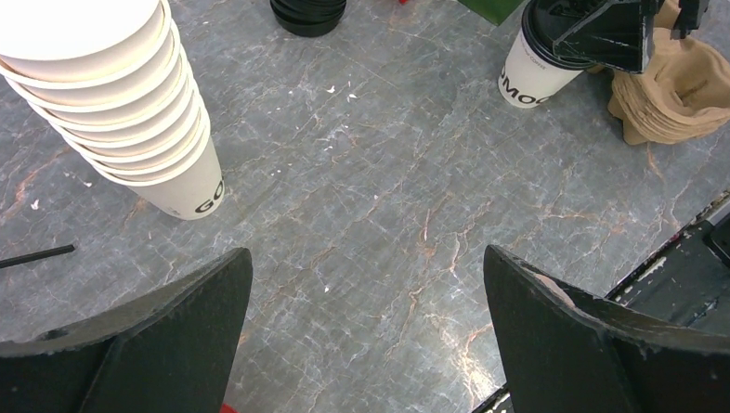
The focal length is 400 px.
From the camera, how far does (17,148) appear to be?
404 millimetres

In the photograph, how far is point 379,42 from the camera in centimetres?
49.6

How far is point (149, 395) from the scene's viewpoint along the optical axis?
8.0 centimetres

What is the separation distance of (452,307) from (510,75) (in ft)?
0.867

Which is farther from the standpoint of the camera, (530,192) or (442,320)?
(530,192)

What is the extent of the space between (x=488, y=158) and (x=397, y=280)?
0.176 metres

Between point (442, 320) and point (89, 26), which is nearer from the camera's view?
point (89, 26)

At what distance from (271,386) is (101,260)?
0.195 m

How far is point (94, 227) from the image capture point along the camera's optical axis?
380mm

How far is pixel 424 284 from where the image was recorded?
386mm

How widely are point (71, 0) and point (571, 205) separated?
44.6 centimetres

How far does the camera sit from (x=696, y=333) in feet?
0.235

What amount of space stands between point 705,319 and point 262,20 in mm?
586

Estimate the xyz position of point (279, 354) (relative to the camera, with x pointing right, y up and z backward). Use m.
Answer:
(-0.075, -0.130, -0.351)

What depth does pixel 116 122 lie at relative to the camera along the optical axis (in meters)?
0.223

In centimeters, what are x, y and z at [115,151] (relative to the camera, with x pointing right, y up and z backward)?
(-15.4, 3.4, -24.9)

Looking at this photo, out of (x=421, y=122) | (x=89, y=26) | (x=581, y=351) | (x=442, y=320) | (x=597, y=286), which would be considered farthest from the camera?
(x=421, y=122)

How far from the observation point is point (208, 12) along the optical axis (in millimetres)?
492

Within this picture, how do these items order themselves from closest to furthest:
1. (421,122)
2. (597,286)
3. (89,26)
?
1. (89,26)
2. (597,286)
3. (421,122)

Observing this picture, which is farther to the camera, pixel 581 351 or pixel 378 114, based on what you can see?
pixel 378 114

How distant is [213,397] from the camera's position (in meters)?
0.112

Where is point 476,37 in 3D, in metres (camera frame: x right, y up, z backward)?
(0.145, 0.218, -0.513)

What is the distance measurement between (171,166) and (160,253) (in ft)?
0.448
